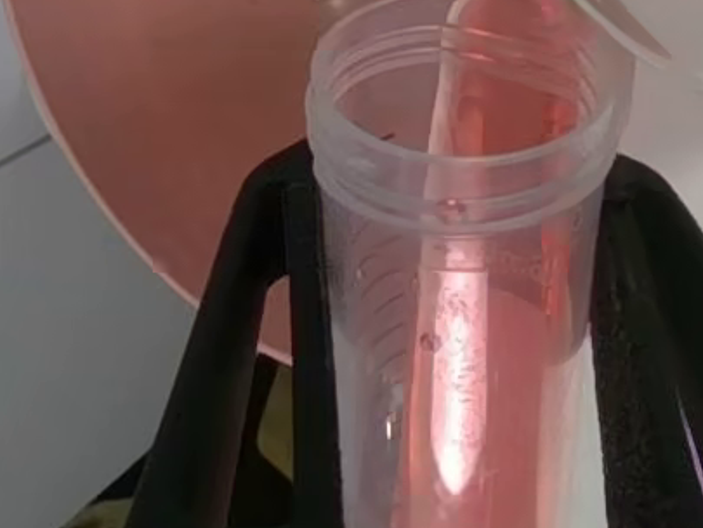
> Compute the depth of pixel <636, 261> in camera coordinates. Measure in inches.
4.3 in
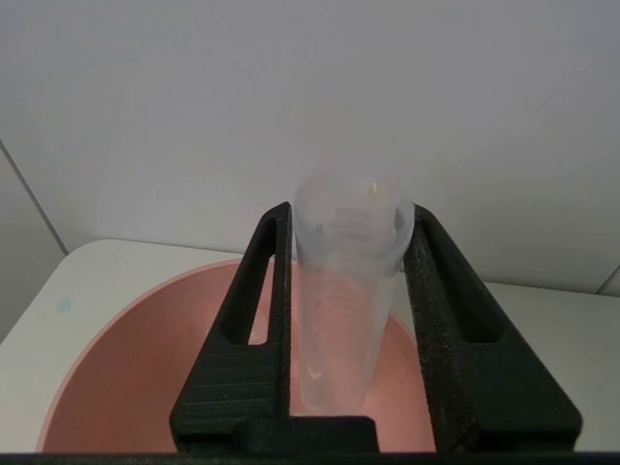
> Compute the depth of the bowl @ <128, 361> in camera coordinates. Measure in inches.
7.4 in
